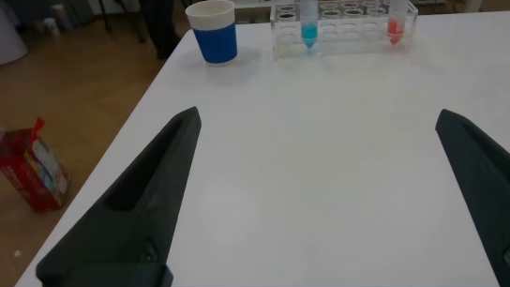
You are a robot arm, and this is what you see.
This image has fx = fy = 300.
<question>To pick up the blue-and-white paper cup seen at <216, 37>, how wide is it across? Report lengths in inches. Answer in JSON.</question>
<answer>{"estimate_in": 2.5}</answer>
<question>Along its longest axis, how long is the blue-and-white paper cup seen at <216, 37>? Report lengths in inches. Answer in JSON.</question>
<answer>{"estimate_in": 4.1}</answer>
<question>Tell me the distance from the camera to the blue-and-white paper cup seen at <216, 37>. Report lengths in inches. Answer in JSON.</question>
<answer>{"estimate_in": 18.8}</answer>
